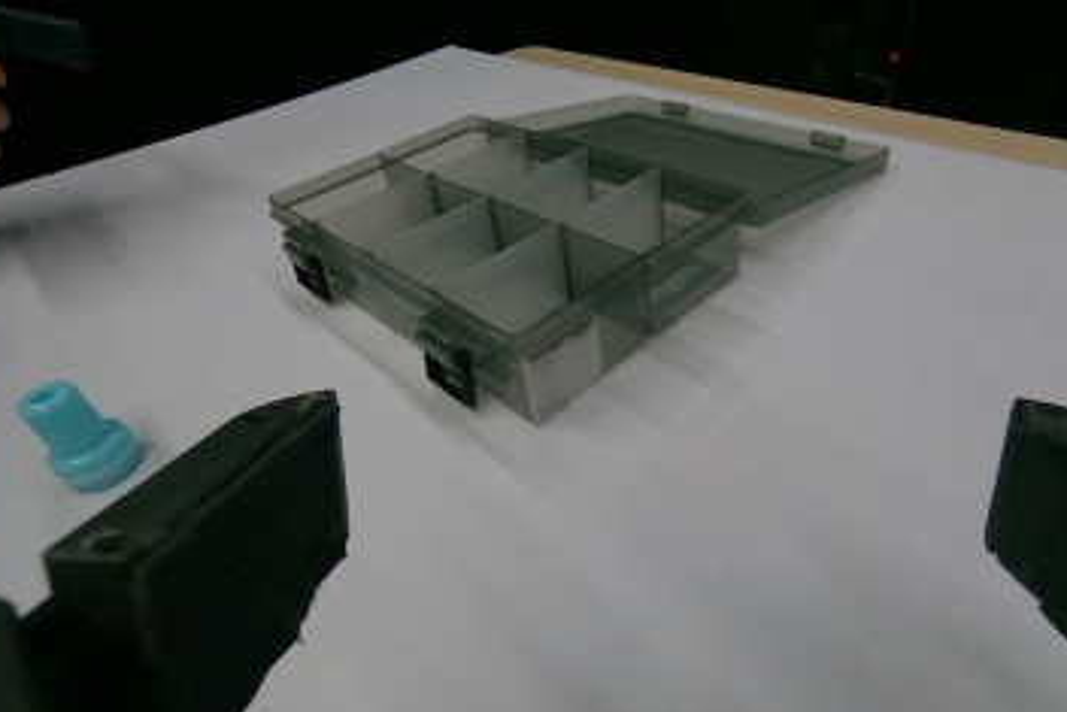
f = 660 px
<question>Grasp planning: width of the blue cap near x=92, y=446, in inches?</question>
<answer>about 0.9 in</answer>
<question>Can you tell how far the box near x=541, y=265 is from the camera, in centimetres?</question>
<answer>about 27.1 cm</answer>
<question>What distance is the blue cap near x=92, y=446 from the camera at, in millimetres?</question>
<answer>about 233 mm</answer>
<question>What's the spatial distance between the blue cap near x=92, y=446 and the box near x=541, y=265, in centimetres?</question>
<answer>about 17.6 cm</answer>
